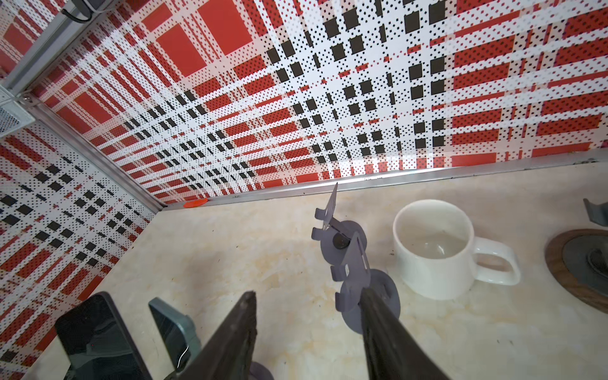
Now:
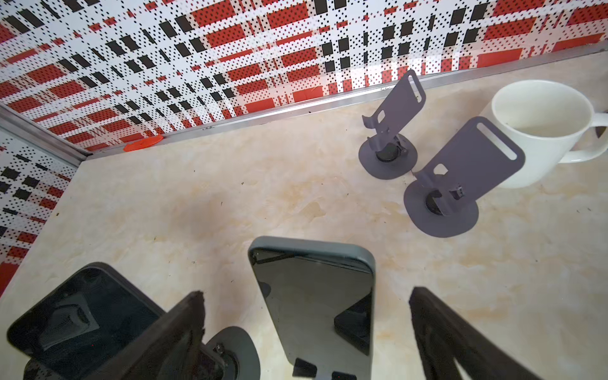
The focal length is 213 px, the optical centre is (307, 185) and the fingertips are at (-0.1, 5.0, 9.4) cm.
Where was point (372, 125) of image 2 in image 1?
[322, 217]
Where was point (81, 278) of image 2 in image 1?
[93, 300]
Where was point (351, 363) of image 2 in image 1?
out of view
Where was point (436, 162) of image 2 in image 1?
[346, 262]
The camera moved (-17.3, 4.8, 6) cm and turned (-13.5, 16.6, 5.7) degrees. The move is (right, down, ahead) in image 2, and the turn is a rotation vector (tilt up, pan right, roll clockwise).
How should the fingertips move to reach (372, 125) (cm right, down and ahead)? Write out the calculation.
Same point in image 1: (322, 217)
Lens distortion: small
With the camera's turn undone = (322, 217) rotated by (13.5, -16.6, -5.7) degrees = (260, 168)
Shift in x = 260 - 372 = -112 px
Pixels from centre = 260 - 307 = -47 px
Depth = (focal length * move right - pixels from centre * move ahead) / shift = (213 * (-17.3) - (-47) * 6) / (-112) = (-3684.9 - (-282)) / (-112) = -3402.9 / (-112) = 30.4 cm
Right of the camera ≈ 9.2 cm
Down from the camera ≈ -8.0 cm
From the fingertips = (right, down, depth) - fingertips = (9.2, -8.0, 30.4) - (-0.1, 5.0, 9.4) = (9.3, -13.0, 21.0) cm
Between the fingers? no
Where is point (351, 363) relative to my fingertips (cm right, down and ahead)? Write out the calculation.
Same point in image 1: out of view, so can't triangulate
Estimated depth ≈ 15.9 cm
Right of the camera ≈ 3.2 cm
Down from the camera ≈ 12.5 cm
From the fingertips = (right, down, depth) - fingertips = (3.2, 12.5, 15.9) - (-0.1, 5.0, 9.4) = (3.3, 7.5, 6.5) cm
Between the fingers? no
